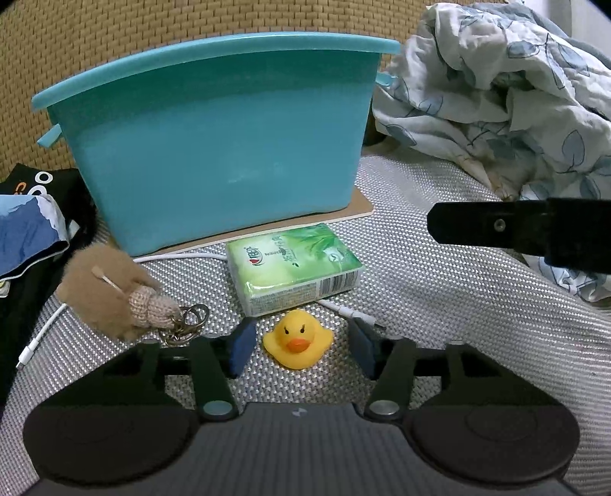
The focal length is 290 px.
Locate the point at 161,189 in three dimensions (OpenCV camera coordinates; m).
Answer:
(-0.099, -0.046, 0.181)

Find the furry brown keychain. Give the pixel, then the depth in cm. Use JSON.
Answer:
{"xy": [115, 294], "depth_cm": 13.4}

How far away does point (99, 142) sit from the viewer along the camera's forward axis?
5.37 inches

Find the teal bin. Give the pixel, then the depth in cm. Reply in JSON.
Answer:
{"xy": [218, 141], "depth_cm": 17.2}

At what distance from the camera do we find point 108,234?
24.1 cm

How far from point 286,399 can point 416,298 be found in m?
0.107

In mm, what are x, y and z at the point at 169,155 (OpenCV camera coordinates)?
(-87, -66, 165)

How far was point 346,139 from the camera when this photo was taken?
20.7 cm

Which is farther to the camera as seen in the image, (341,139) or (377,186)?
(377,186)

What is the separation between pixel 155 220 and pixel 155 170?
1.73 inches

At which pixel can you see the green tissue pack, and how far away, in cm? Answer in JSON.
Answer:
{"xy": [292, 269], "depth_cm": 16.5}

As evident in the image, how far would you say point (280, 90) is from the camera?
0.160m

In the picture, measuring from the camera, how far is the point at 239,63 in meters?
0.137

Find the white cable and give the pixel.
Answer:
[181, 255]

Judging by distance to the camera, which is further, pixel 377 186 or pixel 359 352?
pixel 377 186

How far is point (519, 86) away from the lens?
19.1cm

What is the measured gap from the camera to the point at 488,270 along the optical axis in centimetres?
19.2

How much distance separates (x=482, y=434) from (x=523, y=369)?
0.463ft

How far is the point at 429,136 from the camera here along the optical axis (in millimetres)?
296

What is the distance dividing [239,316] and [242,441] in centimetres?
12.6

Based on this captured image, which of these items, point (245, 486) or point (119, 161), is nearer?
point (245, 486)

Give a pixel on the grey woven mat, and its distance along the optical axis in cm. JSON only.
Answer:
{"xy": [439, 305], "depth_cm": 17.5}

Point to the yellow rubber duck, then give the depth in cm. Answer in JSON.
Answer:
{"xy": [299, 340], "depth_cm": 14.0}
